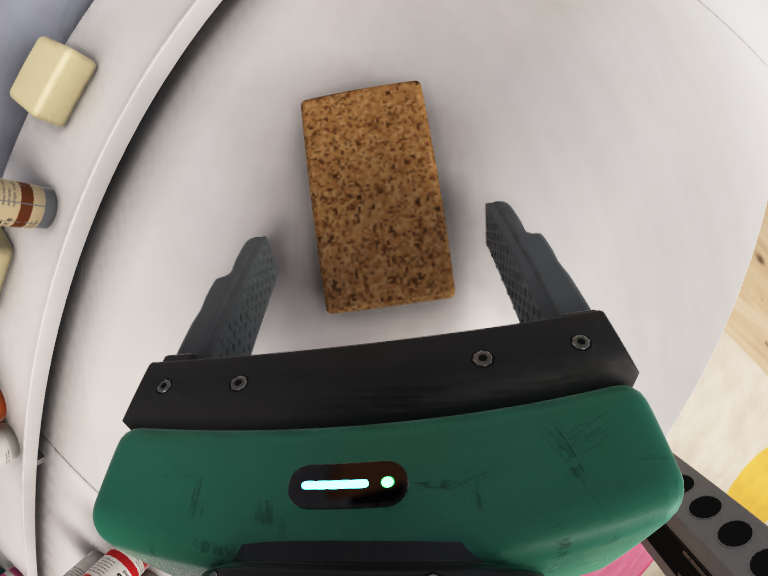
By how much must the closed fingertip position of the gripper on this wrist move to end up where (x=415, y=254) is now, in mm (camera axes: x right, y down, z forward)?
(18, 6, 13)

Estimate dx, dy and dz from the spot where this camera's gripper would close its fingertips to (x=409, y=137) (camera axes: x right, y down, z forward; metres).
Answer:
(0.015, -0.050, 0.011)

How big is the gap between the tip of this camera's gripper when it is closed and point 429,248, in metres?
0.03

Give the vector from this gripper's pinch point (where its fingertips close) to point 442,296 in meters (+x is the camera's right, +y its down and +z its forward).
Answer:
(0.030, 0.025, 0.014)

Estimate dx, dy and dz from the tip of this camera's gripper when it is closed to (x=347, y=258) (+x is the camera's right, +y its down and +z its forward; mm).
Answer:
(-14, 8, 16)

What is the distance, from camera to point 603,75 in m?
0.19

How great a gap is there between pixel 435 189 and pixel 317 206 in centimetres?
5.6

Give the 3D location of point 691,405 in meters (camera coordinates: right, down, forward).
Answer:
(1.122, 0.429, 1.050)

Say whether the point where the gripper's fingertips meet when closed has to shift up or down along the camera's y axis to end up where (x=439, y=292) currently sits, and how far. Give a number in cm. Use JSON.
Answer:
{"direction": "down", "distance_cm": 2.3}

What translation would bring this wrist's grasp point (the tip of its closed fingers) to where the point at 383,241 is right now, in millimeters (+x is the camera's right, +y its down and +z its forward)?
(3, 0, 14)

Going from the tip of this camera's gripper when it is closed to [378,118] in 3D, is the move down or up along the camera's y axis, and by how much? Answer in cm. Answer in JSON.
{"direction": "up", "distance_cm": 6.1}

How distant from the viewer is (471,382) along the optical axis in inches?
2.67

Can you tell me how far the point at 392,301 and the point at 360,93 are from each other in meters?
0.10

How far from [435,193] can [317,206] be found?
0.06 metres

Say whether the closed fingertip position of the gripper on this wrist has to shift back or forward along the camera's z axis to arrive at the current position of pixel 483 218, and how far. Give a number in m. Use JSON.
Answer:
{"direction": "forward", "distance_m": 0.038}

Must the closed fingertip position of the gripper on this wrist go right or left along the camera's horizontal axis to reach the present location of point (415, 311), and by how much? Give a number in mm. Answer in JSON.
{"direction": "right", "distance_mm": 20}

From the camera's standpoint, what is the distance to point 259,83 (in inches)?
8.16

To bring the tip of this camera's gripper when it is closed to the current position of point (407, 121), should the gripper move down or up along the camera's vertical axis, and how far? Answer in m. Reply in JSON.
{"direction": "up", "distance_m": 0.059}

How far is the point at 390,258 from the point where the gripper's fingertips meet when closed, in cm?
1.7

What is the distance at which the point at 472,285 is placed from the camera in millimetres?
204
